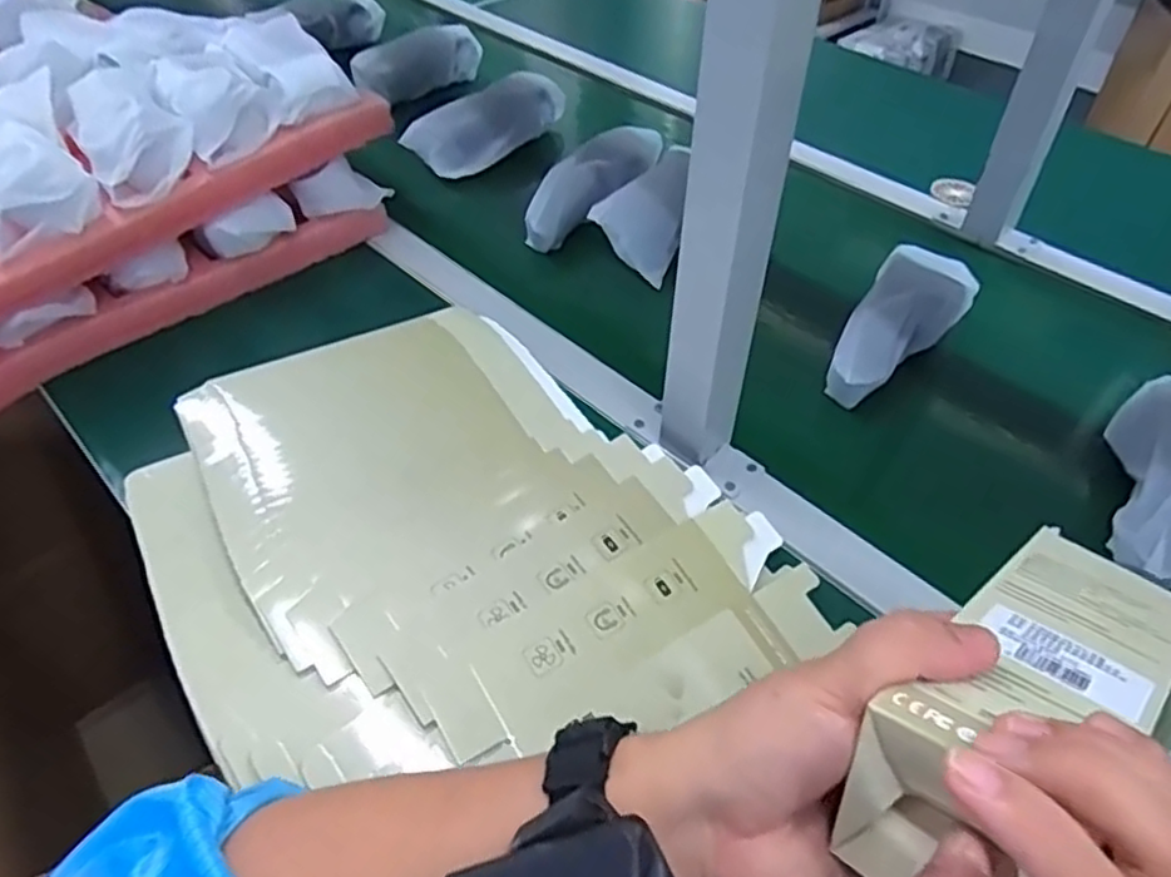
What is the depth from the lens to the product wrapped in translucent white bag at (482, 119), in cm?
86.8
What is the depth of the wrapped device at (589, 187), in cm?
78.0
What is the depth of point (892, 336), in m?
0.613
